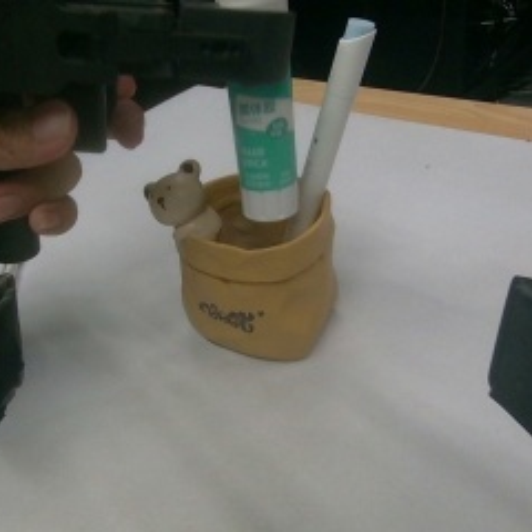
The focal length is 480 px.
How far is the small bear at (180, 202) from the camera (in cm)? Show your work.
Real size ≈ 2.9 cm
Endpoints: (169, 173), (192, 232)
Size in pixels = √((192 - 169)² + (232 - 173)²) = 63 px
Distance = focal length · real size / size in pixels = 480 · 2.9 / 63 = 22.1 cm
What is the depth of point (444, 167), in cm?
35.7
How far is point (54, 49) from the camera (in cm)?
13.5
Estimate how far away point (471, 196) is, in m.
0.324
